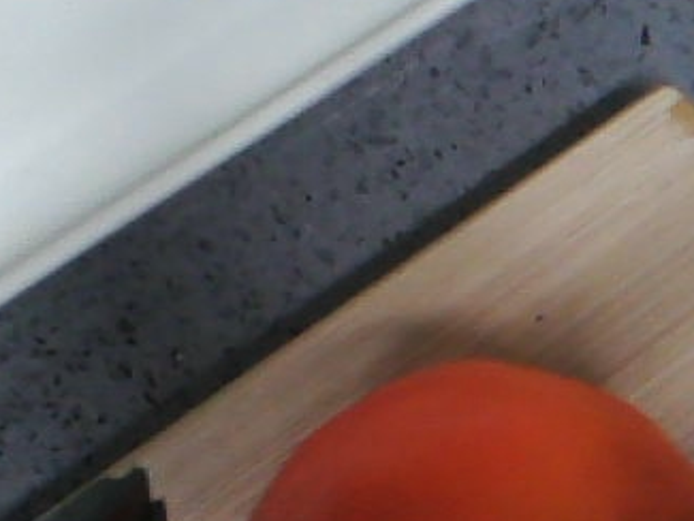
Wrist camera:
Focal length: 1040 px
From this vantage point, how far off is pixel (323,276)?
18.6 cm.
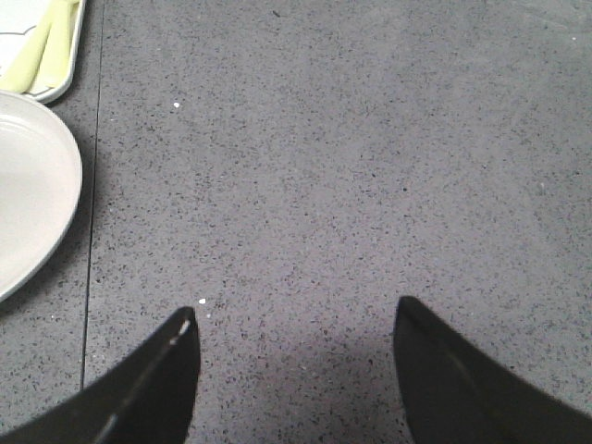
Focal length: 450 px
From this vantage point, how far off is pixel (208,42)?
43.2 cm.
